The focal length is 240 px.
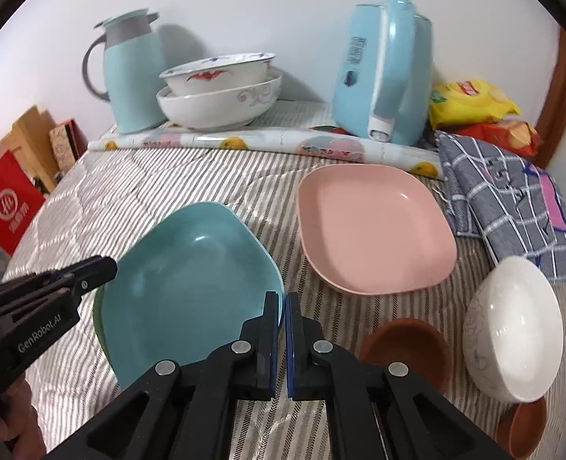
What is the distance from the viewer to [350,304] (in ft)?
0.59

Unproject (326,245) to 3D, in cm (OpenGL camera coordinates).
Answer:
(3.9, -1.4, -21.5)

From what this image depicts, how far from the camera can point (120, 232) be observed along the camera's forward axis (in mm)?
232

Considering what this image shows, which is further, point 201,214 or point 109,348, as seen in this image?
point 201,214

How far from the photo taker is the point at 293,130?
28.9cm

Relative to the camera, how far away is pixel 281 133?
0.931ft

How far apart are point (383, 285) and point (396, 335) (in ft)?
0.18

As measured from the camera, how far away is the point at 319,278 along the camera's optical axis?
7.71 inches

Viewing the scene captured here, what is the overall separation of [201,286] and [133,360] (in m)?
0.08

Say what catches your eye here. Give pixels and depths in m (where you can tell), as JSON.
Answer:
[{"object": "fruit-patterned mat", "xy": [261, 142], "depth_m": 0.288}, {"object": "checked cloth", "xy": [513, 201]}, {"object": "pink square plate", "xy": [371, 224], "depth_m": 0.229}, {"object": "blue square plate", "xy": [190, 276], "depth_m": 0.186}, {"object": "green plate", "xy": [99, 319], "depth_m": 0.137}, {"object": "white bowl", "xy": [513, 327]}]

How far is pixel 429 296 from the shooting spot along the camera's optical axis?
0.18 metres

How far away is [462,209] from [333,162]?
164 mm

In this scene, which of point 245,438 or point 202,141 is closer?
point 245,438

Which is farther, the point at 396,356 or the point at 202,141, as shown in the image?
the point at 202,141

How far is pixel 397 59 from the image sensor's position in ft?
0.56

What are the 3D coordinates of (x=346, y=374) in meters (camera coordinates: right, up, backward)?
(0.019, -0.044, -0.062)

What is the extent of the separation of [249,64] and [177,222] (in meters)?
0.22

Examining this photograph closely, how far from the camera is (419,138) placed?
301 millimetres
